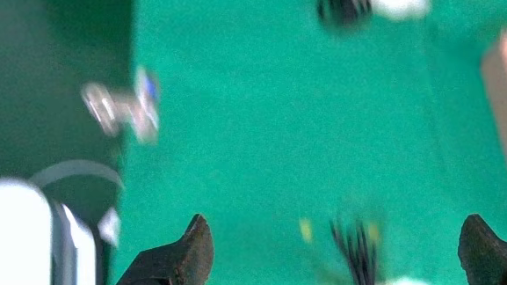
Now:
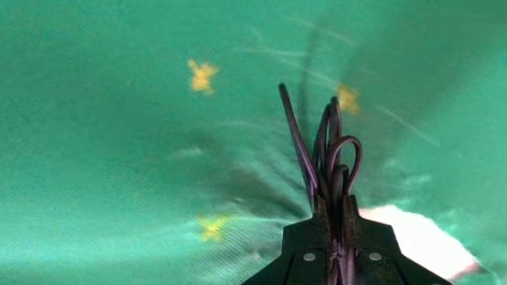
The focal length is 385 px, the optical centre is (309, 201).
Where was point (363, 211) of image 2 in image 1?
[391, 280]
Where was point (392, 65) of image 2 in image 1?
[390, 210]
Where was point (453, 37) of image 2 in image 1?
[416, 193]
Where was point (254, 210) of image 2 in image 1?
out of view
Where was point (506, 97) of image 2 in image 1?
[449, 216]
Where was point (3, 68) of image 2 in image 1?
[223, 233]
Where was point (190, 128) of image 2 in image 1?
[303, 250]
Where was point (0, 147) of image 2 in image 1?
[222, 267]
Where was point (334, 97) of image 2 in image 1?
[366, 227]
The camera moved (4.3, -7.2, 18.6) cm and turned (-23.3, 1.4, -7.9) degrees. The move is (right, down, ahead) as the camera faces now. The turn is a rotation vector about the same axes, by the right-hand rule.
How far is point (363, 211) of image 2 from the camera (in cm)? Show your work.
Same point in image 1: (391, 280)
Lens distortion: small
Corrected for the turn = (391, 280) rotated by (23.3, -1.4, 7.9) degrees = (380, 132)
Shift in y = 132 − 211 = -79 px
Pixels from centre = 132 − 201 = -69 px
Depth = (focal length × move down − pixels from centre × move ahead) ÷ shift = (385 × (-7.2) − (-69) × 18.6) ÷ (-79) = (-2772 − (-1283.4)) ÷ (-79) = -1488.6 ÷ (-79) = 18.8 cm
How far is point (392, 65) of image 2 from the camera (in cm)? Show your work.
Same point in image 1: (390, 210)
Lens distortion: small
Corrected for the turn = (390, 210) rotated by (23.3, -1.4, 7.9) degrees = (395, 58)
Shift in y = 58 − 65 = -7 px, too small to triangulate
Estimated depth ≈ 18.7 cm
